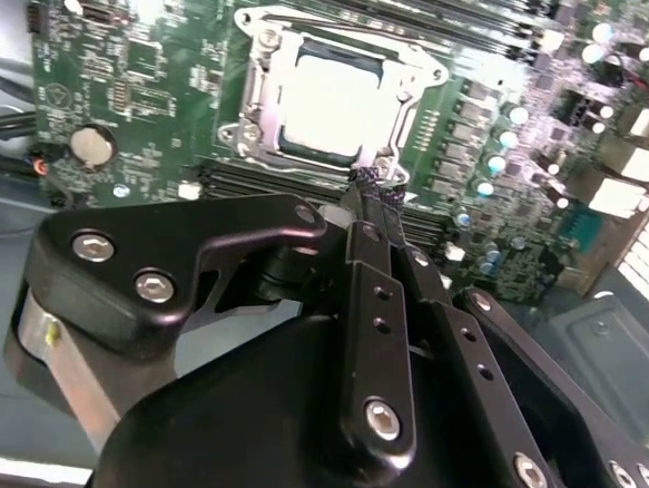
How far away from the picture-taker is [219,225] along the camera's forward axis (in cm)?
9.3

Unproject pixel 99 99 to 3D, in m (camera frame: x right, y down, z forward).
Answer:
(-0.113, -0.072, 0.221)

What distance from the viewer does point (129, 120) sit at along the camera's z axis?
226mm

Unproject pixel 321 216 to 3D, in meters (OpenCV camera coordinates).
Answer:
(-0.001, -0.007, 0.116)

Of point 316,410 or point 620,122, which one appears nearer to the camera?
point 316,410

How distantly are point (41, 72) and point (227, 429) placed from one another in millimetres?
226

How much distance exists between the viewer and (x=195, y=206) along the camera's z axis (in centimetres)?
9.5

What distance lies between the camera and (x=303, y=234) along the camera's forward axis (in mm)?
105

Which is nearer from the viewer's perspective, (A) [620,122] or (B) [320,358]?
(B) [320,358]

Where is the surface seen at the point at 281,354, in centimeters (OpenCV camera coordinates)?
(-0.7, 1.9, 7.7)

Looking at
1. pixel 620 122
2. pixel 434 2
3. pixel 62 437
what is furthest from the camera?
pixel 620 122

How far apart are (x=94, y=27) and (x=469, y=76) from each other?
0.589 feet

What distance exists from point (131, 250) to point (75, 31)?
0.600 feet

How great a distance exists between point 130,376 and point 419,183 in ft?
0.651

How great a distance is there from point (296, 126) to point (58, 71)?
0.390 ft

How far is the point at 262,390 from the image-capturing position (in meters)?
0.069

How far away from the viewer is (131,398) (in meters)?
0.066

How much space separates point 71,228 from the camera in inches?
2.92

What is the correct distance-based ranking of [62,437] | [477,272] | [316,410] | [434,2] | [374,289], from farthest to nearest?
[477,272] > [434,2] > [62,437] > [374,289] > [316,410]

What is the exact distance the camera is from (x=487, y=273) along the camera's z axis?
27.0cm

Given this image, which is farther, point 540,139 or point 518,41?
point 540,139

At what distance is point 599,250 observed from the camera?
23.8 centimetres

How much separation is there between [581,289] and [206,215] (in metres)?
0.228
